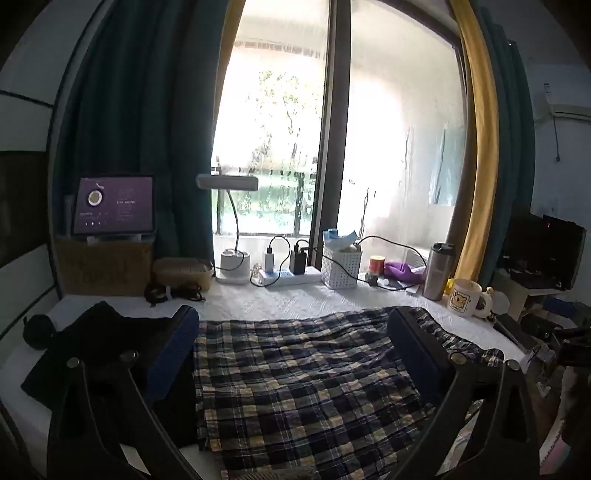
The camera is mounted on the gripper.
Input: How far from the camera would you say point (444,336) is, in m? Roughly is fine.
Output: 0.39 meters from the camera.
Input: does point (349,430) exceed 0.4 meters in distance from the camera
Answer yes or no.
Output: No.
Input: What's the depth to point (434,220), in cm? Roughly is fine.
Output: About 90 centimeters.
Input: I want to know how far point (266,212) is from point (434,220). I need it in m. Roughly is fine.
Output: About 0.75 meters apart.
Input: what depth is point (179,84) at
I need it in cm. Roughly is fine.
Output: Roughly 42 centimeters from the viewpoint.
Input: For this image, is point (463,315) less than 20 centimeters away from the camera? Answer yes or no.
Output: No.
